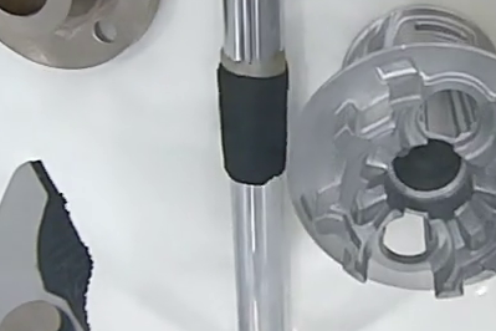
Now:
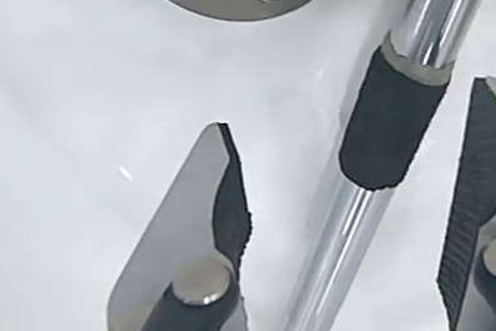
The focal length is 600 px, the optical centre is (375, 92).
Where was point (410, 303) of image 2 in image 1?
[355, 299]
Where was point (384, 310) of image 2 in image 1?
[335, 312]
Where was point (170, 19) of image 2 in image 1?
[62, 83]
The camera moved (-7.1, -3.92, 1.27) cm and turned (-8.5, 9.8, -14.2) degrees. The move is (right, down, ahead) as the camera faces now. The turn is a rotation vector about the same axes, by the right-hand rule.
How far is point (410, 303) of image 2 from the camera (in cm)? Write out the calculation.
Same point in image 1: (355, 299)
Lens distortion: small
Corrected for the turn = (355, 299) rotated by (8.5, -9.8, 14.2) degrees = (215, 185)
Disparity in x = 215 − 410 = -195 px
Pixels from centre = 215 − 375 = -160 px
Depth = (focal length × move right − pixels from centre × move ahead) / disparity = (600 × (-7.1) − (-160) × 1.27) / (-195) = (-4260 − (-203.2)) / (-195) = -4056.8 / (-195) = 20.8 cm
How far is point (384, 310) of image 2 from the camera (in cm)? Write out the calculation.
Same point in image 1: (335, 312)
Lens distortion: small
Corrected for the turn = (335, 312) rotated by (8.5, -9.8, 14.2) degrees = (192, 193)
Disparity in x = 192 − 384 = -192 px
Pixels from centre = 192 − 375 = -183 px
Depth = (focal length × move right − pixels from centre × move ahead) / disparity = (600 × (-7.1) − (-183) × 1.27) / (-192) = (-4260 − (-232.41)) / (-192) = -4027.59 / (-192) = 21.0 cm
